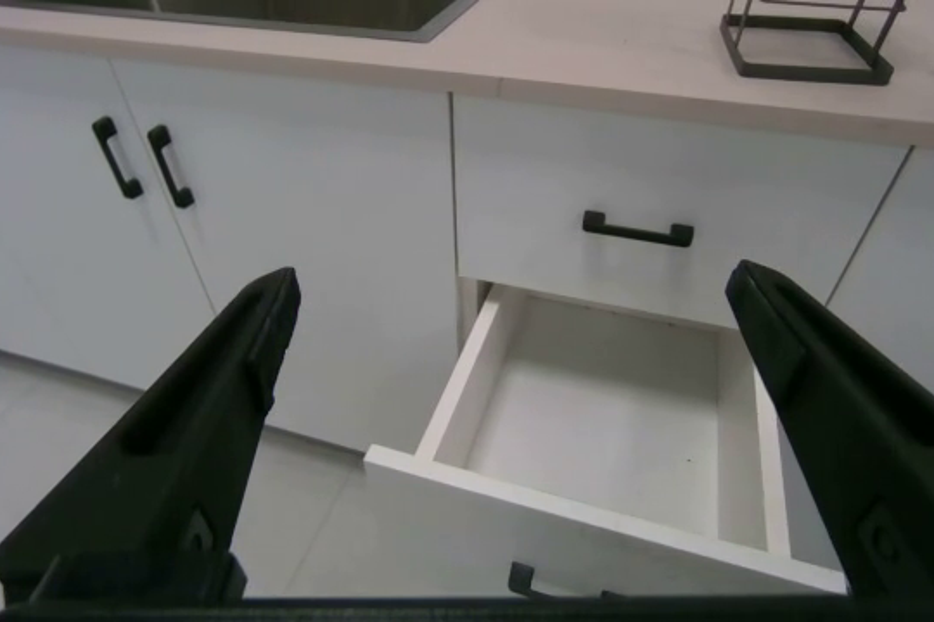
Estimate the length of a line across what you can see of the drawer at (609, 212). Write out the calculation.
Physical size ~ 36.8 cm
Edge pixels: (458, 194), (856, 242)
Size in pixels = sqrt((856 - 458)**2 + (242 - 194)**2) = 401 px
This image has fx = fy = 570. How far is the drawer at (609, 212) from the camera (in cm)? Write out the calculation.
Distance from the camera = focal length * physical size / size in pixels = 570 * 36.8 / 401 = 52.3 cm
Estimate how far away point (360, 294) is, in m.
0.713
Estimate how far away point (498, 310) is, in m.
0.678
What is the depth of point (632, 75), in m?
0.482
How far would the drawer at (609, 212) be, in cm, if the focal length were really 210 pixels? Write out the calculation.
Distance from the camera = focal length * physical size / size in pixels = 210 * 36.8 / 401 = 19.3 cm
